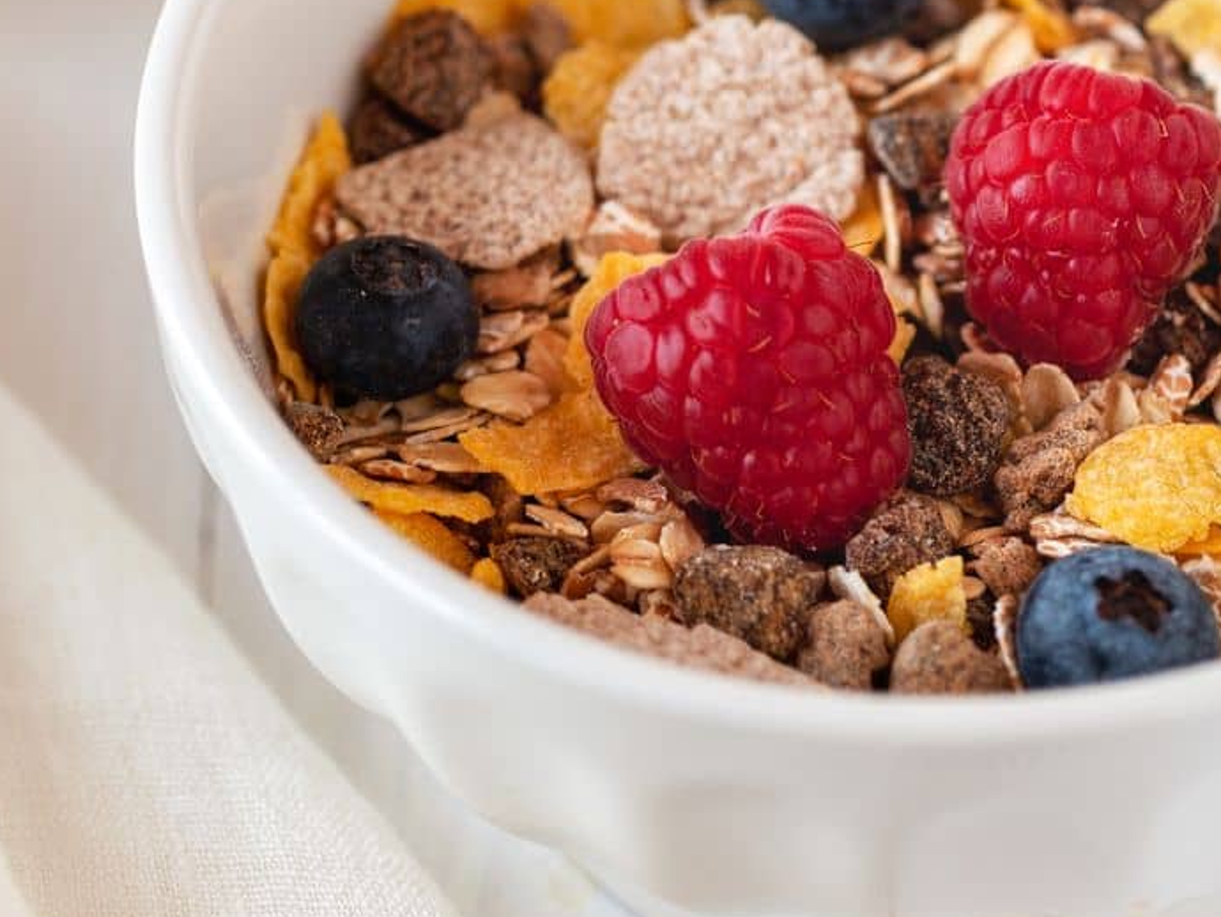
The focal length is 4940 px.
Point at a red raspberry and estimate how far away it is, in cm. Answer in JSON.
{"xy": [761, 381], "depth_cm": 42.3}
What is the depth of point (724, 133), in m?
0.465
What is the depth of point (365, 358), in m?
0.442
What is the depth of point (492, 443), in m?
0.440
